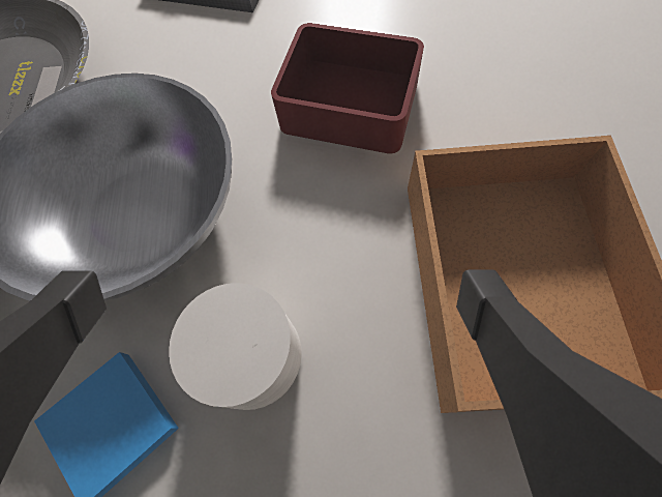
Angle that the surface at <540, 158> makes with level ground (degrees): 90°
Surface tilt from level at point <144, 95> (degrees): 64°
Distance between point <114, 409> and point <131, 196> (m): 0.123 meters
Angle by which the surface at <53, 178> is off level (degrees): 43°
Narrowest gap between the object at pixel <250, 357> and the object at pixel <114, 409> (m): 0.021 meters
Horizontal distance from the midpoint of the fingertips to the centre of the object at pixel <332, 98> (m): 0.161 meters
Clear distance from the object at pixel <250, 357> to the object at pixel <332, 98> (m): 0.112 meters
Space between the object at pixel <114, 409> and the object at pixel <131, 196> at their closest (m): 0.028 meters
